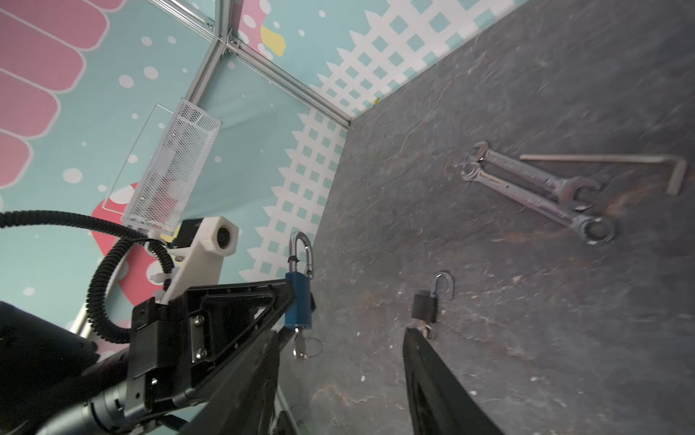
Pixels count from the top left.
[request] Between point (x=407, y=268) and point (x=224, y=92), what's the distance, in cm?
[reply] About 65.2 cm
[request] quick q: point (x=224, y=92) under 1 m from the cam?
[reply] Yep
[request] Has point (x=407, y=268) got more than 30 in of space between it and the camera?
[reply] Nope
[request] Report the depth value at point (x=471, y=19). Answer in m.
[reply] About 0.438 m
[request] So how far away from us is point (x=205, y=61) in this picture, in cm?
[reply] About 63.2 cm
